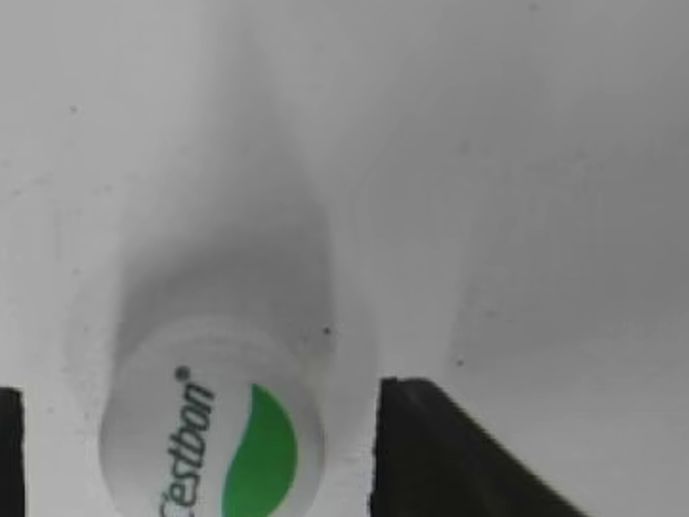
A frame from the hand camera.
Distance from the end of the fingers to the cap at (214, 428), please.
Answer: 0.4 centimetres
